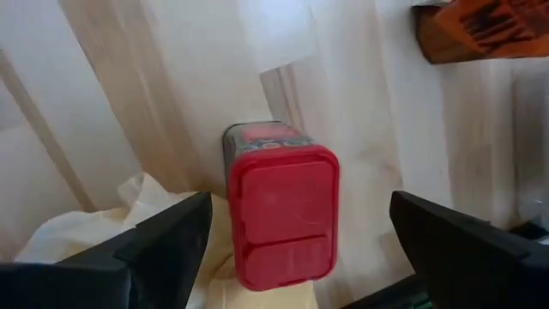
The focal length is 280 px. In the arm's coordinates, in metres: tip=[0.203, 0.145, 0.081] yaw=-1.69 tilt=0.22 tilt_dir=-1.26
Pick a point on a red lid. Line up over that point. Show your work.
Red lid: at (283, 214)
Going straight down, the gripper lands at: (305, 203)
Offset right in the image ≈ -0.009 m
Offset up in the image ≈ -0.001 m
Image right, in the arm's axes = (cos(yaw), sin(yaw)) = (cos(-1.69), sin(-1.69)) = (-0.119, -0.993)
Image up, in the arm's axes = (-sin(yaw), cos(yaw)) = (0.993, -0.119)
Move = offset right × image right + offset up × image up = -0.009 × (-0.119, -0.993) + (-0.001) × (0.993, -0.119) = (0.000, 0.009) m
Target = tip + move = (0.203, 0.145) + (0.000, 0.009) = (0.203, 0.154) m
Length of the move = √(0.000² + 0.009²) = 0.009 m
Lined up before moving (within 0.02 m)? 0.009 < 0.02, so yes
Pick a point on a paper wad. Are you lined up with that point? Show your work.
Paper wad: at (77, 245)
Going straight down, the gripper lands at: (305, 203)
Offset right in the image ≈ -0.101 m
Offset up in the image ≈ -0.030 m
Image right, in the arm's axes = (cos(yaw), sin(yaw)) = (cos(-1.69), sin(-1.69)) = (-0.119, -0.993)
Image up, in the arm's axes = (-sin(yaw), cos(yaw)) = (0.993, -0.119)
Move = offset right × image right + offset up × image up = -0.101 × (-0.119, -0.993) + (-0.030) × (0.993, -0.119) = (-0.018, 0.104) m
Target = tip + move = (0.203, 0.145) + (-0.018, 0.104) = (0.185, 0.249) m
Length of the move = √((-0.018)² + 0.104²) = 0.106 m
Lined up (within 0.02 m)? 0.106 ≥ 0.02, so no
